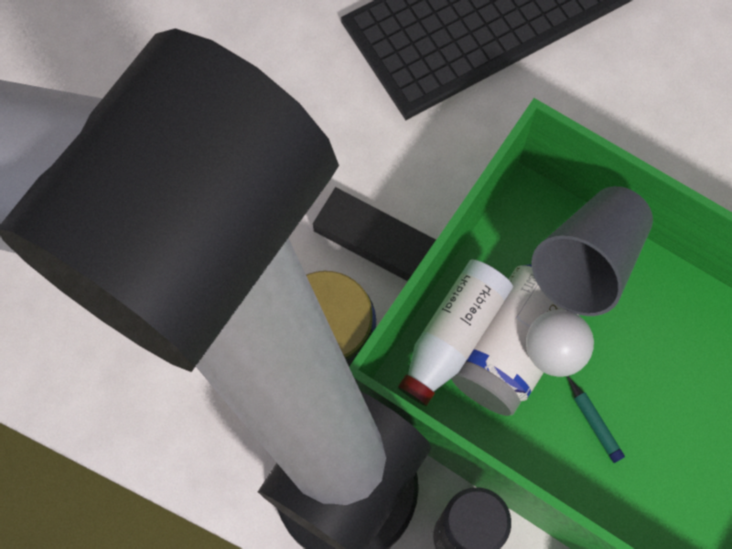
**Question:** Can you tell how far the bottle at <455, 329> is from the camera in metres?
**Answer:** Somewhere near 0.948 meters.

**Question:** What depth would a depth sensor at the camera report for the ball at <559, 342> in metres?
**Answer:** Around 0.917 meters.

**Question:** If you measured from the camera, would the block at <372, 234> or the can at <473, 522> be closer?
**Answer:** The can, it seems.

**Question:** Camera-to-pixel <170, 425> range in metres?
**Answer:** Its depth is about 1.015 meters.

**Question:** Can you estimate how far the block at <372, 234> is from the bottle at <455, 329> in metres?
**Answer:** They're about 0.150 meters apart.

